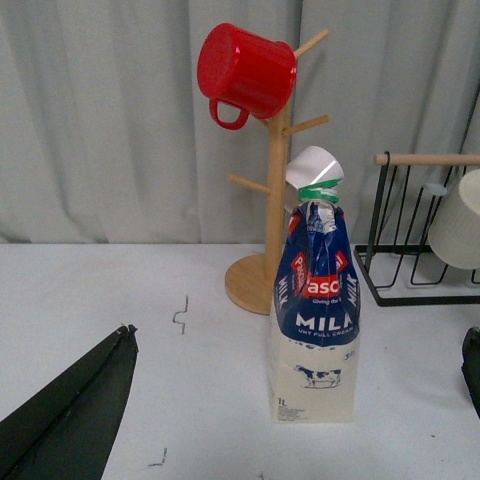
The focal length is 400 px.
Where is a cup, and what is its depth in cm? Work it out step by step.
Position in the image: (246, 70)
Opposite edges: (197, 65), (288, 97)
Span in the image = sqrt((288 - 197)^2 + (97 - 65)^2) = 96 px
True span ≈ 8.9 cm
Distance from the camera = focal length * true span / span in the image = 400 * 8.9 / 96 = 37.1 cm
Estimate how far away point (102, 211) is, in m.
0.576
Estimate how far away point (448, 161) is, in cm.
47.3
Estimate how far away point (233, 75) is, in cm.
34.1
